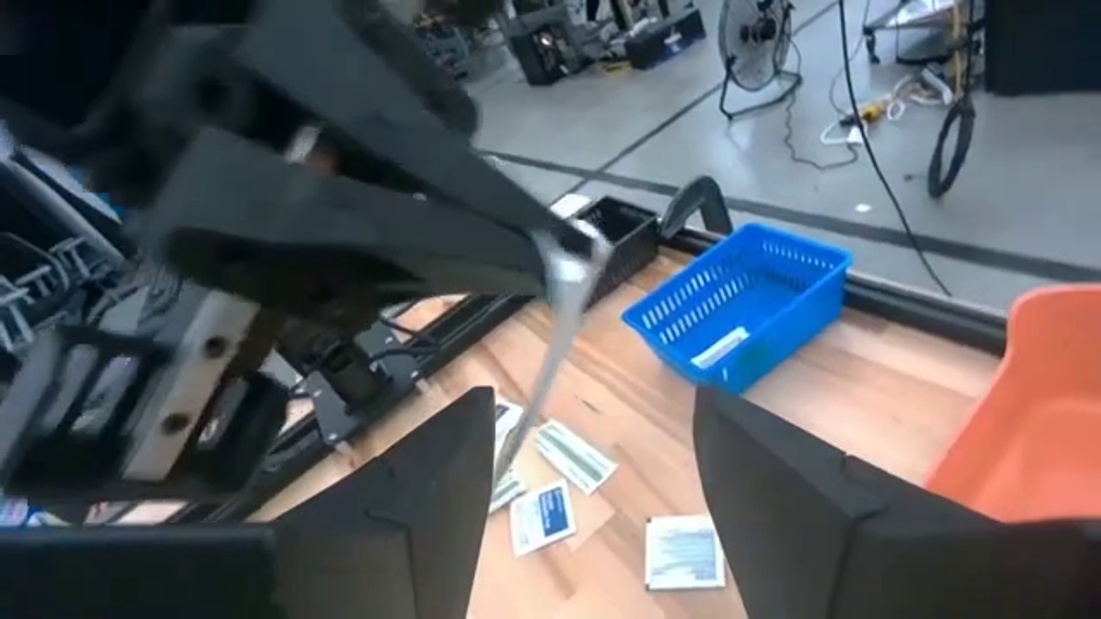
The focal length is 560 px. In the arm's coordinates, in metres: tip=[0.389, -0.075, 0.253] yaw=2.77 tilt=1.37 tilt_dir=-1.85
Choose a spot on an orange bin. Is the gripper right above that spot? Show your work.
Orange bin: at (1019, 470)
Spot straight below the gripper: (599, 406)
Error right in the picture ≈ 0.156 m
Error up in the picture ≈ 0.126 m (measured in the arm's xy plane; from this camera angle, the point appears below the landing spot)
Picture right, in the arm's axes = (cos(yaw), sin(yaw)) = (cos(2.77), sin(2.77)) = (-0.932, 0.363)
Picture up, in the arm's axes = (-sin(yaw), cos(yaw)) = (-0.363, -0.932)
Move = error right × picture right + error up × picture up = 0.156 × (-0.932, 0.363) + 0.126 × (-0.363, -0.932) = (-0.191, -0.061) m
Goal = tip + move = (0.389, -0.075) + (-0.191, -0.061) = (0.198, -0.136) m
Distance to move = √((-0.191)² + (-0.061)²) = 0.201 m
Lined up (within 0.02 m)? 0.201 ≥ 0.02, so no
